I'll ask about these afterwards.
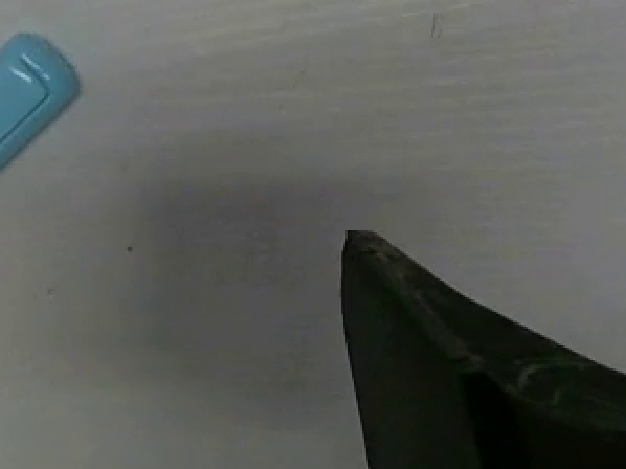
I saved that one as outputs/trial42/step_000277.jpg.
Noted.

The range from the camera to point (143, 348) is 26.6 centimeters.
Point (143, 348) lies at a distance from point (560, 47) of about 15.3 centimeters.
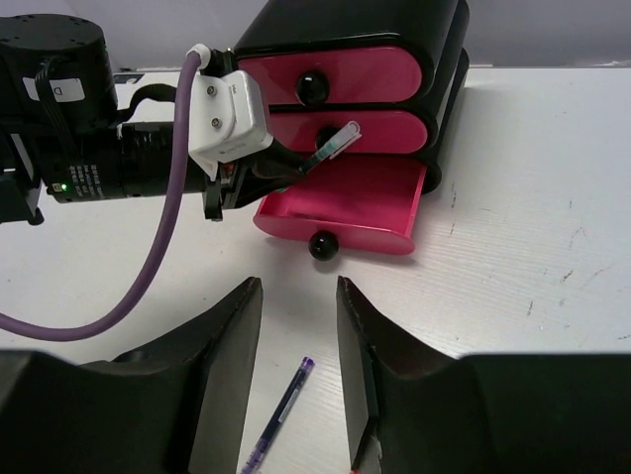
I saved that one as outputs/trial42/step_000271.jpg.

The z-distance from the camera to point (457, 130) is 46.5 centimeters.
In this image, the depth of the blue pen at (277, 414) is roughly 32.9 centimeters.
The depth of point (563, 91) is 45.1 centimeters.
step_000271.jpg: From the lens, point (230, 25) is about 68.3 centimeters away.
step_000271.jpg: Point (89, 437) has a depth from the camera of 4.3 centimeters.
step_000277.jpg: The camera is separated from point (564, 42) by 22.6 centimeters.
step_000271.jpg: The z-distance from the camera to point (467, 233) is 38.1 centimeters.
